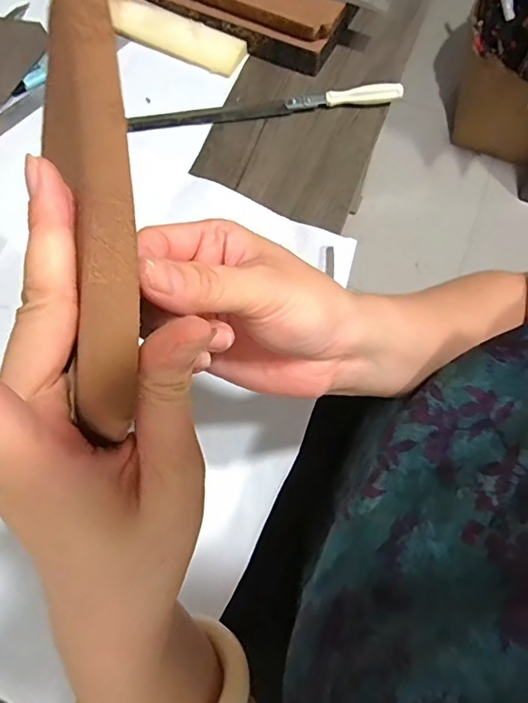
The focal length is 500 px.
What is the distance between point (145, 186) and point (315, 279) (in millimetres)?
332

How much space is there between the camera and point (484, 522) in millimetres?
232

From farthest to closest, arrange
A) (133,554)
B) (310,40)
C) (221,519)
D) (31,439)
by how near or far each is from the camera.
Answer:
(310,40)
(221,519)
(133,554)
(31,439)

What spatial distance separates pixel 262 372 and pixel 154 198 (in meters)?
0.32

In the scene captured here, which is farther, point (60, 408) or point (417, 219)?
point (417, 219)

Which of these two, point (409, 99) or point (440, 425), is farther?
point (409, 99)

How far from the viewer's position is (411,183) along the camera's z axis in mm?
1285

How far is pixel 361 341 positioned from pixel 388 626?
128 millimetres

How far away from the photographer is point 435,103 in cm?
141.8

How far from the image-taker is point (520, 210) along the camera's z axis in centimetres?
128.0

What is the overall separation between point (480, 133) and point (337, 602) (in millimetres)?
1417

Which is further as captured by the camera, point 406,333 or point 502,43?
point 502,43

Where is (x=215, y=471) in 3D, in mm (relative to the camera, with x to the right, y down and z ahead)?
(-40, 96, 421)

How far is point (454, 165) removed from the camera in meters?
1.30

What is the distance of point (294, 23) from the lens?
0.49 m

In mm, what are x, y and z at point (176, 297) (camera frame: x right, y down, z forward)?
(-33, -20, 185)

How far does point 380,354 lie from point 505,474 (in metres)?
0.08

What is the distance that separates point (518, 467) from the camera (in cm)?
23.1

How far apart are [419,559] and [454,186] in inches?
49.04

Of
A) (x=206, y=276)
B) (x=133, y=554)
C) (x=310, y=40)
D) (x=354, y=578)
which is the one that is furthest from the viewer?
(x=310, y=40)

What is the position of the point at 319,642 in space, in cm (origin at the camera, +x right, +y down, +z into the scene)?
(2.7, 14.0, 25.9)

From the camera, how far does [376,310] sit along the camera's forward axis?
0.26 meters

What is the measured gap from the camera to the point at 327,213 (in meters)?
0.48
